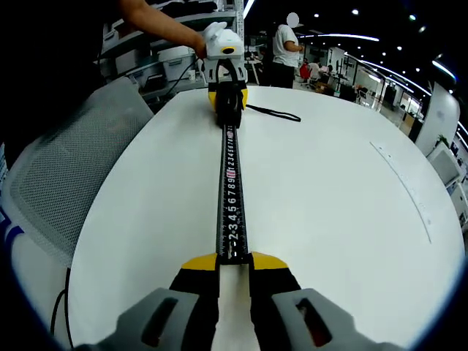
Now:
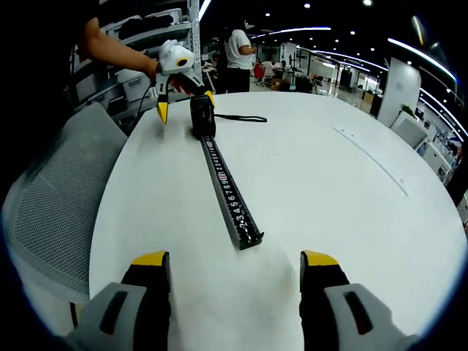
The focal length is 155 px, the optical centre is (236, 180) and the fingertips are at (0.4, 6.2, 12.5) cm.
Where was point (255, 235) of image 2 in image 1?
[241, 253]
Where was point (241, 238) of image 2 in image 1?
[225, 251]
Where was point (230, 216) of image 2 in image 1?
[222, 222]
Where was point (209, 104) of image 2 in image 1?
[237, 91]
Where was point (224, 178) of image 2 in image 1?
[233, 175]
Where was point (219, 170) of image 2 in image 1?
[230, 165]
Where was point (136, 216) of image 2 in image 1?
[134, 197]
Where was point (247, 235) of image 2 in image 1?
[233, 250]
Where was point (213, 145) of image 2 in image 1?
[234, 137]
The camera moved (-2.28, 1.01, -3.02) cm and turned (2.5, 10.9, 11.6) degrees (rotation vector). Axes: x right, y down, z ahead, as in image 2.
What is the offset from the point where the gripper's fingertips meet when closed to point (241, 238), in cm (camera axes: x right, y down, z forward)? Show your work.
Same point in image 1: (225, 251)
Lens distortion: small
Corrected for the turn = (225, 251) rotated by (-2.5, -10.9, -11.6) degrees = (210, 265)
Disparity in x = 210 - 241 = -31 px
Pixels from centre = 210 - 236 = -26 px
Depth = (focal length * move right - pixels from centre * move ahead) / disparity = (155 * (-2.28) - (-26) * (-3.02)) / (-31) = (-353.4 - 78.52) / (-31) = -431.92 / (-31) = 13.9 cm
Right of the camera: about 0.5 cm
Down from the camera: about 5.4 cm
Offset = (right, down, depth) - fingertips = (0.5, 5.4, 13.9) - (0.4, 6.2, 12.5) = (0.1, -0.8, 1.4) cm
Is that point where the fingertips would close? maybe
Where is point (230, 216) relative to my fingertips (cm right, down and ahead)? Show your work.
Same point in image 1: (222, 222)
Lens distortion: small
Corrected for the turn = (222, 222) rotated by (-2.5, -10.9, -11.6) degrees = (201, 236)
Disparity in x = 201 - 230 = -29 px
Pixels from centre = 201 - 236 = -35 px
Depth = (focal length * move right - pixels from centre * move ahead) / disparity = (155 * (-2.28) - (-35) * (-3.02)) / (-29) = (-353.4 - 105.7) / (-29) = -459.1 / (-29) = 15.8 cm
Right of the camera = (x - centre x) * depth / focal length = (230 - 236) * 15.8 / 155 = -0.6 cm
Down from the camera = (y - centre y) * depth / focal length = (216 - 180) * 15.8 / 155 = 3.7 cm
Offset = (right, down, depth) - fingertips = (-0.6, 3.7, 15.8) - (0.4, 6.2, 12.5) = (-1.0, -2.5, 3.3) cm
Is that point where the fingertips would close? no
